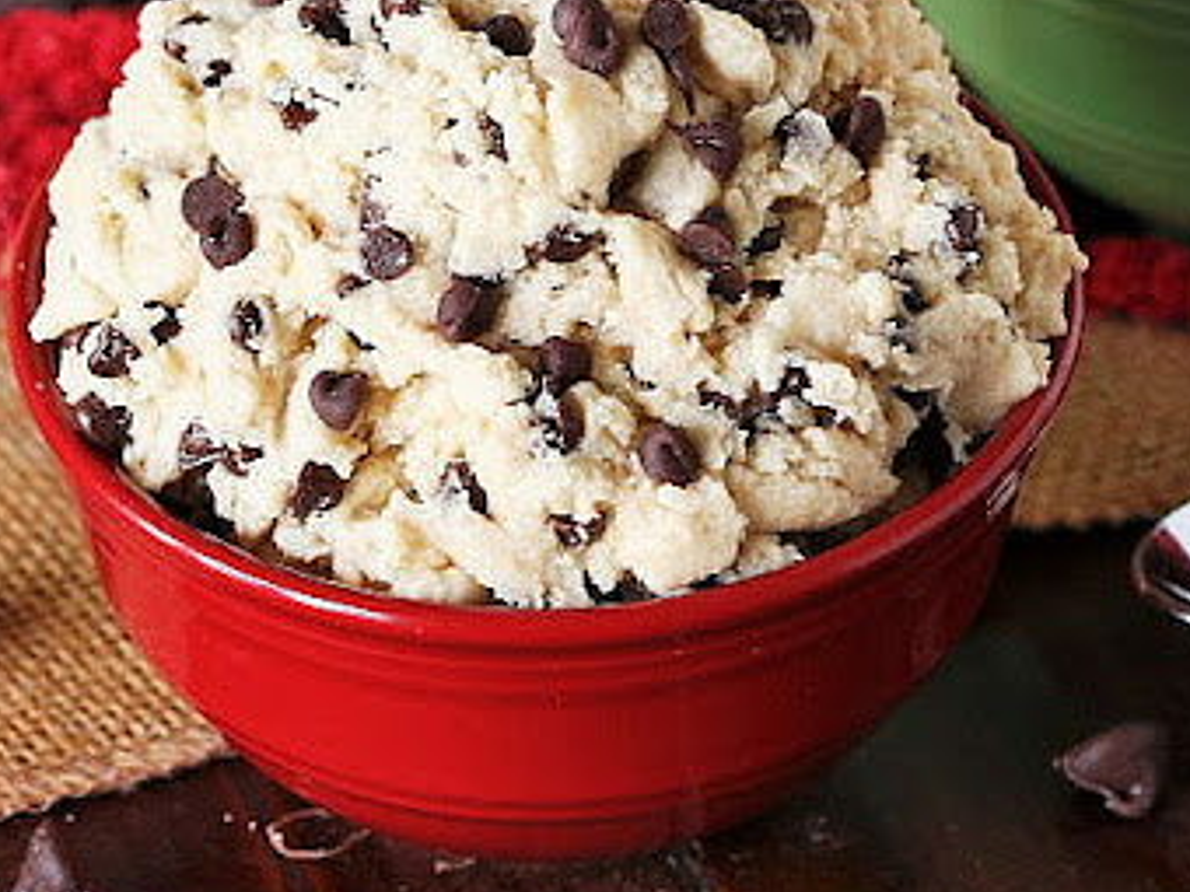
Tell me the distance from the camera to the scoop of cookie dough in red bowl at <544, 348>. I need it in inches.
Answer:
18.9
The point at <477, 557> — depth? I need it in inches.
Answer:
18.7
Please give distance of the scoop of cookie dough in red bowl at <544, 348> from the red ceramic bowl at <544, 680>. I need it in inches.
Answer:
1.3
